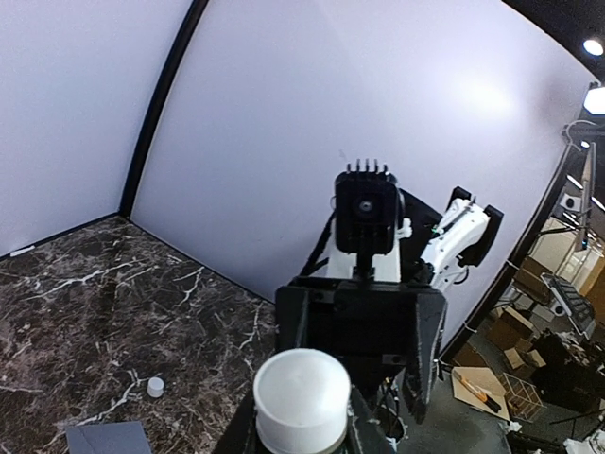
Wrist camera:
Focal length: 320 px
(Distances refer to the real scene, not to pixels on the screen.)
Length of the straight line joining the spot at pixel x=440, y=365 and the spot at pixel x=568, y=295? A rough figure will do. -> Around 40 cm.
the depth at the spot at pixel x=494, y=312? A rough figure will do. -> Around 317 cm.
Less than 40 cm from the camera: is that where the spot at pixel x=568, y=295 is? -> No.
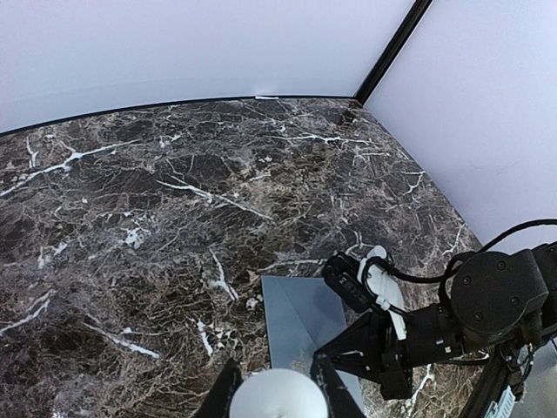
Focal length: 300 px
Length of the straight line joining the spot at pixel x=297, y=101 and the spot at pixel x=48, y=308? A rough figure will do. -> Around 63 cm.
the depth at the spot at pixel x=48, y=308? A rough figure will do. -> Around 24 cm.
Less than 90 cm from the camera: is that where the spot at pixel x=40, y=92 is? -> Yes.
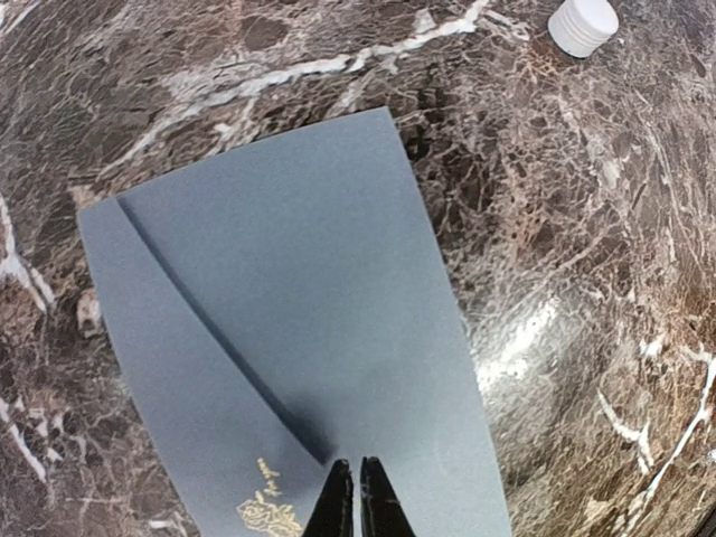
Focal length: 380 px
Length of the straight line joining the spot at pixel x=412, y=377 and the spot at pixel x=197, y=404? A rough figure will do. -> Around 7 cm.
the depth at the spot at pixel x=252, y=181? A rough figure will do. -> Around 11 cm.
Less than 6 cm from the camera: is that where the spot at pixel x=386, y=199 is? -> No.
